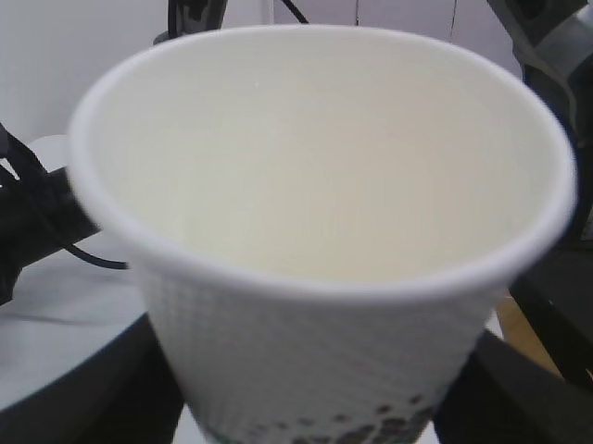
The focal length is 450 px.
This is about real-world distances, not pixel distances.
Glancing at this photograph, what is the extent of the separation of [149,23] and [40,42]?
14.9 centimetres

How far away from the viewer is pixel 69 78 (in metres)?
0.658

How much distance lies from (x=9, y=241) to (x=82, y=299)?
79mm

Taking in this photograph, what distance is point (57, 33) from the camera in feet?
2.057

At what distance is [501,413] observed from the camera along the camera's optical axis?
73 millimetres

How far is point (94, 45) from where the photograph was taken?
660 millimetres

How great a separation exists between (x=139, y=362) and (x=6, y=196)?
28.3cm

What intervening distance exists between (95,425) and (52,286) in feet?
1.175

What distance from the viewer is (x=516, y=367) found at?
0.251ft

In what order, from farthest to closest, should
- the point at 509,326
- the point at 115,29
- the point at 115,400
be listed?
the point at 115,29 → the point at 509,326 → the point at 115,400

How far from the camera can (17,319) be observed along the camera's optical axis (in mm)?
346

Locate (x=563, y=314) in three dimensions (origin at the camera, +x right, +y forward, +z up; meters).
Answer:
(0.185, 0.319, -0.075)

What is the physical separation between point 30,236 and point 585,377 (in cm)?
37.3

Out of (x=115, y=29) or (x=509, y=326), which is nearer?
(x=509, y=326)

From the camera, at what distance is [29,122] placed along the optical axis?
2.087 ft

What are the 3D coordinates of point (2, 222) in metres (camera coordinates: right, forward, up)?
(-0.195, 0.304, -0.010)

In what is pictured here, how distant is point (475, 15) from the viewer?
5.312 feet

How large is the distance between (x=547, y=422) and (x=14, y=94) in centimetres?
70.3

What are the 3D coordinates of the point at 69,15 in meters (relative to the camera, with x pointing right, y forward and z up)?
(-0.309, 0.624, 0.261)

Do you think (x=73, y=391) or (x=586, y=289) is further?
(x=586, y=289)

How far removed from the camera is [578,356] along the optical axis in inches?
11.69

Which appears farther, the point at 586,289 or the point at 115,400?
the point at 586,289

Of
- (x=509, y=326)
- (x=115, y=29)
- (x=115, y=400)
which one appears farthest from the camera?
(x=115, y=29)
